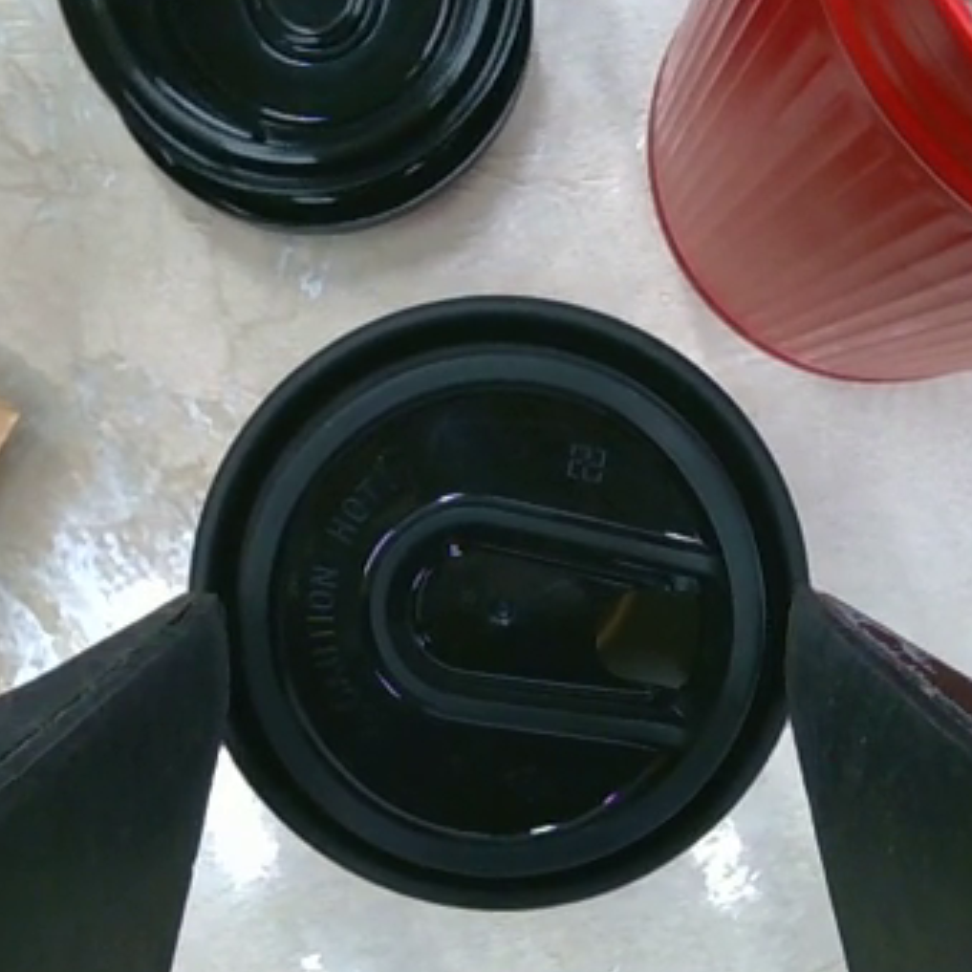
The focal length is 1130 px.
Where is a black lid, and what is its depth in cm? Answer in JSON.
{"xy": [503, 557], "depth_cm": 15.2}
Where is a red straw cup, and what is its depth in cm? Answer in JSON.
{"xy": [878, 205], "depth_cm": 14.2}
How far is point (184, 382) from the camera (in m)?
0.254
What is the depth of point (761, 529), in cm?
15.2
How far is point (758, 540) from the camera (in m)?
0.152
